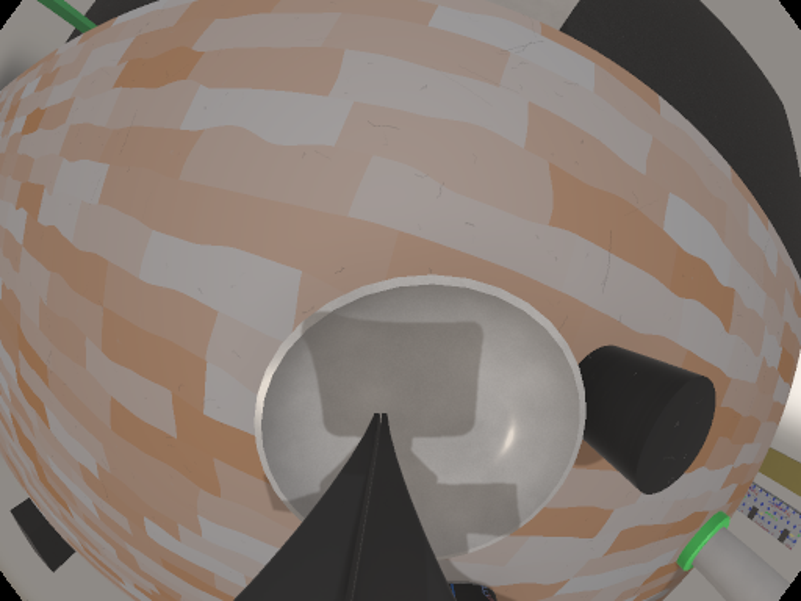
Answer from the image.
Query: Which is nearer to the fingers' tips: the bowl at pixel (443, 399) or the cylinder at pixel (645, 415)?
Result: The bowl
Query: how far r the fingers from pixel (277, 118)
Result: About 148 millimeters
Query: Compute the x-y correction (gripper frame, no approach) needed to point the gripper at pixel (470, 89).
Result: Right by 41 millimeters / up by 152 millimeters
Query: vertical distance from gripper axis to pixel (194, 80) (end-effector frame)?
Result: Up by 181 millimeters
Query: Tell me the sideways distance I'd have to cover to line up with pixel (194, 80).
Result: Left by 114 millimeters
